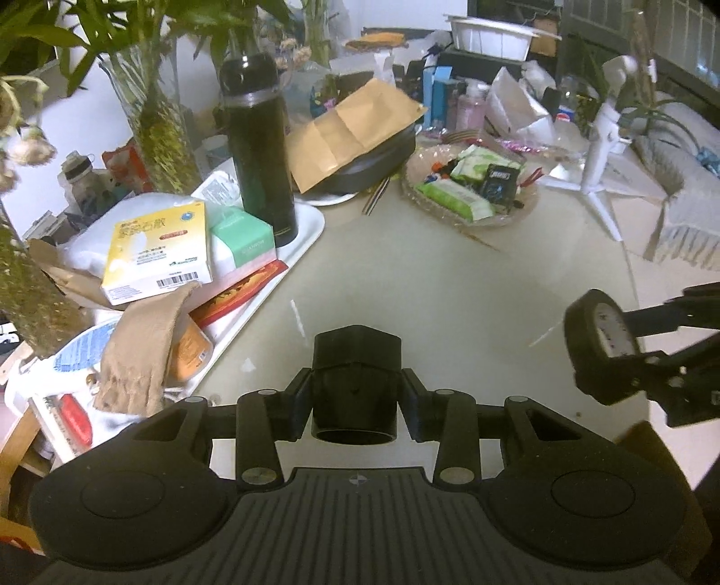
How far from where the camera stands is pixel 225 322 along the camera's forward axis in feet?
1.090

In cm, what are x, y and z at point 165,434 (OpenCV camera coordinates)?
(-5.3, 3.7, 7.7)

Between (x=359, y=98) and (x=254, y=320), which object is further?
(x=359, y=98)

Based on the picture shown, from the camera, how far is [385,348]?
0.144m

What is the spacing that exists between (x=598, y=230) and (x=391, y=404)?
515 mm

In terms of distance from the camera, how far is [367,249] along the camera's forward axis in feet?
1.362

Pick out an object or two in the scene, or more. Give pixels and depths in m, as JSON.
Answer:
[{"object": "crowded white tray", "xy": [311, 225], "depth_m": 0.433}, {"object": "black hollow plastic cap", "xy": [357, 360], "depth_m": 0.136}, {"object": "dark case", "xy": [378, 167], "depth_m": 0.457}]

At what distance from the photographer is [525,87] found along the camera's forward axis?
75.0 centimetres

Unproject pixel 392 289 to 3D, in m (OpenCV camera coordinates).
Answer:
(0.039, -0.012, 0.368)

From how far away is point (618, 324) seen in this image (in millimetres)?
158

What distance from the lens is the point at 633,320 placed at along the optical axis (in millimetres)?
169

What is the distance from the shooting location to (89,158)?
0.503 meters

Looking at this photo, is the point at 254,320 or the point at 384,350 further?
the point at 254,320

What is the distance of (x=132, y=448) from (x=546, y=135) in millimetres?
769

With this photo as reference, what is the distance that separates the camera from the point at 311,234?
16.39 inches

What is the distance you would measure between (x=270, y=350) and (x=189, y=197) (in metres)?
0.205

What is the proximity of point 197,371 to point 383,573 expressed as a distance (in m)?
0.278

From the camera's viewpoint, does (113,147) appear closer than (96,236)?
No
